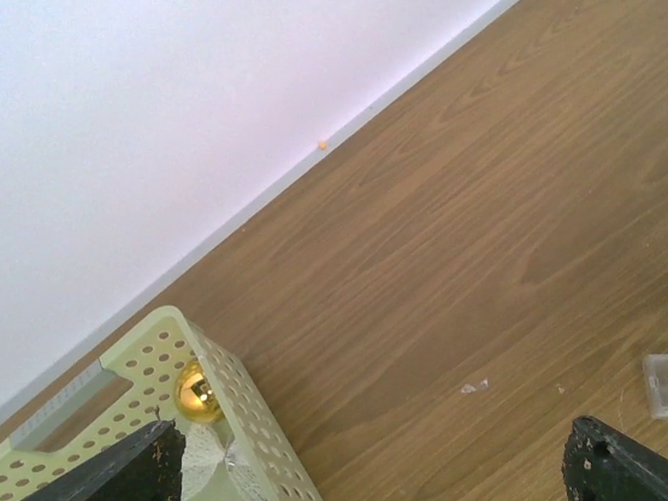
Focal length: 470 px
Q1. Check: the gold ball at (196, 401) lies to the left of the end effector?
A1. Yes.

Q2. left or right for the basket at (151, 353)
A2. Left.

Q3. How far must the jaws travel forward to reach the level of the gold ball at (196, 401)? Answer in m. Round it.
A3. 0.19 m.

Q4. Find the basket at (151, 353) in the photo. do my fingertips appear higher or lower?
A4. Lower.

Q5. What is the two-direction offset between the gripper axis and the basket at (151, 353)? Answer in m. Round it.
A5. 0.15 m to the left, then 0.12 m down.

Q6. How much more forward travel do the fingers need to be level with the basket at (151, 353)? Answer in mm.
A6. 203 mm.

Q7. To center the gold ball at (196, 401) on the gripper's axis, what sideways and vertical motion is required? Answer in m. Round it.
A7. 0.12 m to the left, then 0.15 m down.

